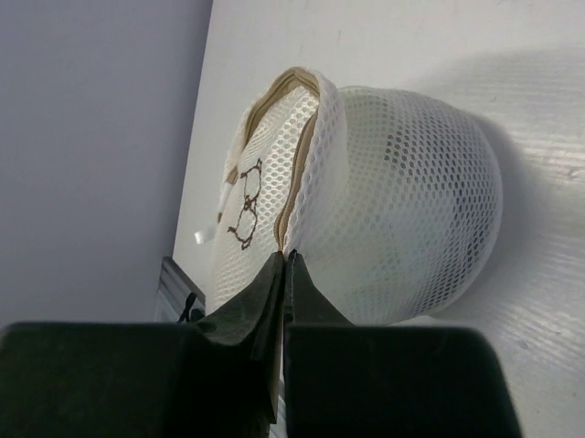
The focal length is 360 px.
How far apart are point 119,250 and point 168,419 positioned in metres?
0.738

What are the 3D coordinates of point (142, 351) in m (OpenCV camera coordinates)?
(-0.014, 0.012, 0.032)

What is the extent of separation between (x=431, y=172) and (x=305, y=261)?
8.5 cm

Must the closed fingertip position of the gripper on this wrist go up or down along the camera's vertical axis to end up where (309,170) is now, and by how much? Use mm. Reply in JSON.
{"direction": "up", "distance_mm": 38}

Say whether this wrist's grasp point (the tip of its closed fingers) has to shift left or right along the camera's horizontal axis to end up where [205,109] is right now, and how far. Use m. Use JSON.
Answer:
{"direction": "left", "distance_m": 0.162}

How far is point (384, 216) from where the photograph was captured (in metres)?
0.174

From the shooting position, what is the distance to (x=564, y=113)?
0.689 ft

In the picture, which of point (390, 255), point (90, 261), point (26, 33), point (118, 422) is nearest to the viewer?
point (118, 422)

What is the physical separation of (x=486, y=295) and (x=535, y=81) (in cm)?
14.0

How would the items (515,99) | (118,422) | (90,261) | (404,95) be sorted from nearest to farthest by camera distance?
(118,422)
(404,95)
(515,99)
(90,261)

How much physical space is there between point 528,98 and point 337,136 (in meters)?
0.152

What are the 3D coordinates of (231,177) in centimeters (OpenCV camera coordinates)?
(-4.6, -2.7, 24.1)

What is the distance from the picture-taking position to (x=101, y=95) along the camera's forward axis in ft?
1.989

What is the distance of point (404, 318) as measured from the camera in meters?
0.216

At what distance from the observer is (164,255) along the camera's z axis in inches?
29.16

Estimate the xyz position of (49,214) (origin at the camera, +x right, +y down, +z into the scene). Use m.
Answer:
(-0.426, -0.004, 0.605)

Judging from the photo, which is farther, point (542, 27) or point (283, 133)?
point (542, 27)

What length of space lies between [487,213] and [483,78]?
0.104 m

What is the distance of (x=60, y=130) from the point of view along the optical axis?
58.5 cm

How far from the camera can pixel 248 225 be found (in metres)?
0.205

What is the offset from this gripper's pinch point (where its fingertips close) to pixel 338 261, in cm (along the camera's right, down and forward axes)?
(2.3, 0.2, 1.6)

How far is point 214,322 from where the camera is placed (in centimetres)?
7.8

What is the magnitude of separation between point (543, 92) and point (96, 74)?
2.094 ft

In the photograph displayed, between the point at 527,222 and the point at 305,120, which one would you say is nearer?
the point at 305,120

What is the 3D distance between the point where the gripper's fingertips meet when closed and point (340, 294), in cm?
3.8

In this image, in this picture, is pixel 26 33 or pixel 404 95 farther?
pixel 26 33

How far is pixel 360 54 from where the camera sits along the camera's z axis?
344 mm
